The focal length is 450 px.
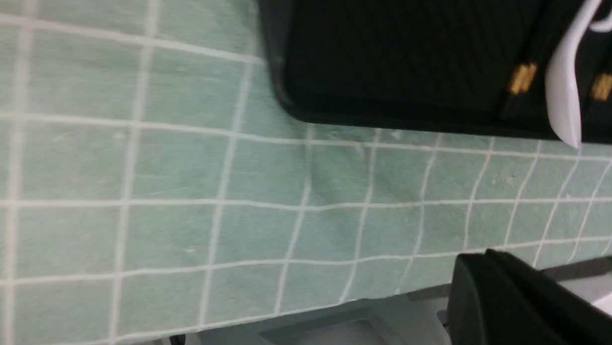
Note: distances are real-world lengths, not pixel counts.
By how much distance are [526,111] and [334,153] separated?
15.4 centimetres

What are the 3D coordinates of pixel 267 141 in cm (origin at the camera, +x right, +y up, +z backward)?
(-2.2, 1.8, -25.6)

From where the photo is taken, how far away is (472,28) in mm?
287

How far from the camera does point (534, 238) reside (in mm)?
383

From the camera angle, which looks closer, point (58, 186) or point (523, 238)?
point (58, 186)

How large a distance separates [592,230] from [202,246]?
0.361 meters

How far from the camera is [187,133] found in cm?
23.7

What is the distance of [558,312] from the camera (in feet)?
0.289

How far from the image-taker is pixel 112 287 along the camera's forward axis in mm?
246

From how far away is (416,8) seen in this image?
0.267m

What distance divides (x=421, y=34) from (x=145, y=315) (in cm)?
23.3

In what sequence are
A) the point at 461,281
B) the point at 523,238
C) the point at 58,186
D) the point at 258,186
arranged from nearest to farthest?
the point at 461,281 < the point at 58,186 < the point at 258,186 < the point at 523,238

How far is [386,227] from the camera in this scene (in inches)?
12.29

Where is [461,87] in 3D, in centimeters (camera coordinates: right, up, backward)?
(10.3, 5.6, -29.8)

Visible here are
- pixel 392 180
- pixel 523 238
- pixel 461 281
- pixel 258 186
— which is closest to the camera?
pixel 461 281

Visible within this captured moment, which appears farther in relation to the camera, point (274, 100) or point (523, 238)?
point (523, 238)

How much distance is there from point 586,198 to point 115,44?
391mm

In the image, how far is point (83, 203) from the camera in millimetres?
228

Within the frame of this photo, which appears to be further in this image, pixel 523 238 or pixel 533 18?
pixel 523 238

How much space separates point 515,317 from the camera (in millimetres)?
89

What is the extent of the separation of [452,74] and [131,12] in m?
0.194

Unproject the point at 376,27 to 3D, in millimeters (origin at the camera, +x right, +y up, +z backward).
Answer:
(41, 83, -260)

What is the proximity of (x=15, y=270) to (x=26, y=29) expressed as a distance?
11.6 centimetres
